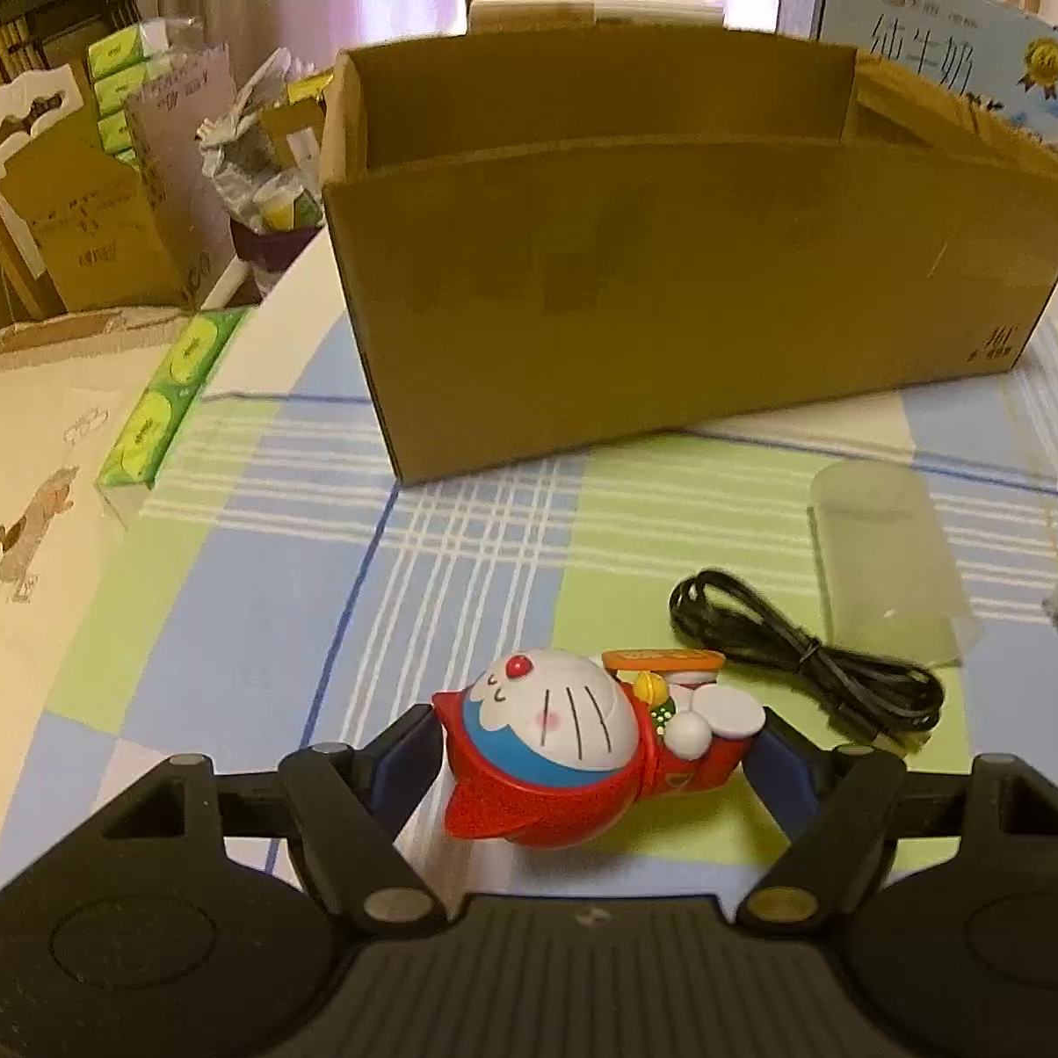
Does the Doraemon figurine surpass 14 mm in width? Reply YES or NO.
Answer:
YES
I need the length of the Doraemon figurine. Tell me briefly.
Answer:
Around 65 mm, longest side.
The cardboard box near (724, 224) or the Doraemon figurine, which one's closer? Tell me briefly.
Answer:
the Doraemon figurine
